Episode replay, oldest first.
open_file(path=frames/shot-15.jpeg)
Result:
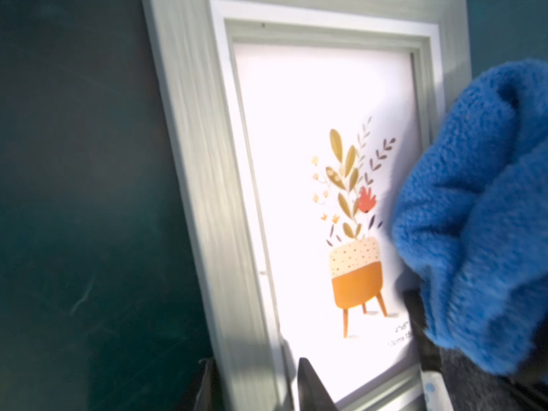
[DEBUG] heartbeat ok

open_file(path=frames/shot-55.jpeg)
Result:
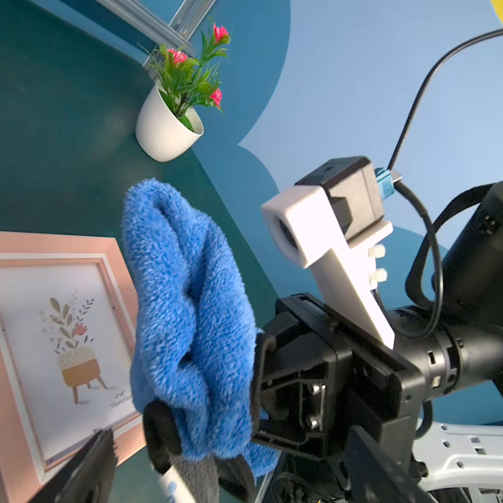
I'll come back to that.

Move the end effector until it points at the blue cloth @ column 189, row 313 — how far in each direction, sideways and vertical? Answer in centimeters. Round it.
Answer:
2 centimeters left and 2 centimeters up, roughly.
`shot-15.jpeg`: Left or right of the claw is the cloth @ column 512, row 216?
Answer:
Should be right.
